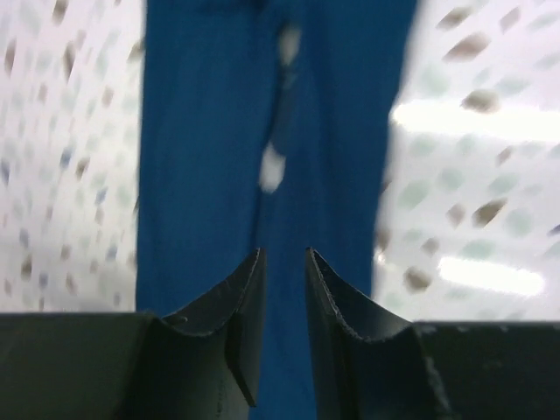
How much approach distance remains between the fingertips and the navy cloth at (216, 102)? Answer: roughly 16.2 cm
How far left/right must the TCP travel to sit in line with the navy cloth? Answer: 5.5 cm to the left
